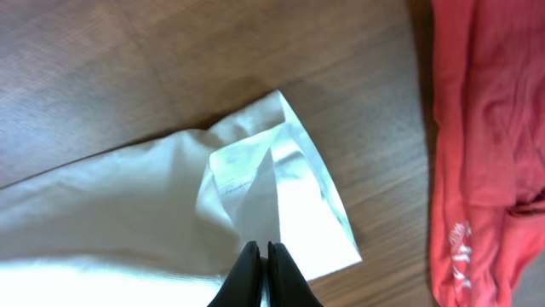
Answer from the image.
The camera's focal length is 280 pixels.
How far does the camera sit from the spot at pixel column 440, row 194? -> 24.6 cm
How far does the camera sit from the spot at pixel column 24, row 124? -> 19.2 cm
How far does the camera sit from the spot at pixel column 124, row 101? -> 19.4 cm
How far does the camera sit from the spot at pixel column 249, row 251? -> 8.2 cm
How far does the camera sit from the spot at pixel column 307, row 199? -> 21.8 cm
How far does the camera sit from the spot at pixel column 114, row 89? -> 19.0 cm
